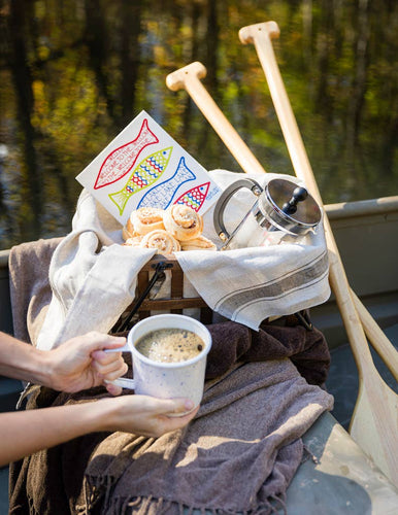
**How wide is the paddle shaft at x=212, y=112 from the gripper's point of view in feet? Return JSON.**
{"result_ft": 0.1}

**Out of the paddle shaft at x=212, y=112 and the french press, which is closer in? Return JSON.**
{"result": "french press"}

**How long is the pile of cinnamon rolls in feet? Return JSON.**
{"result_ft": 0.4}

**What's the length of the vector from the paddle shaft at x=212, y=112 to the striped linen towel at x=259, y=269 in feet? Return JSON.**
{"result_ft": 1.6}

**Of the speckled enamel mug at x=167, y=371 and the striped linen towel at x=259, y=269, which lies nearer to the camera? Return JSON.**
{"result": "speckled enamel mug"}

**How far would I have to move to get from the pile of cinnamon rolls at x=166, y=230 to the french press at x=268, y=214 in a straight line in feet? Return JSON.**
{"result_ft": 0.5}

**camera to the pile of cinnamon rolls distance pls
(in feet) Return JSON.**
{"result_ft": 4.5}

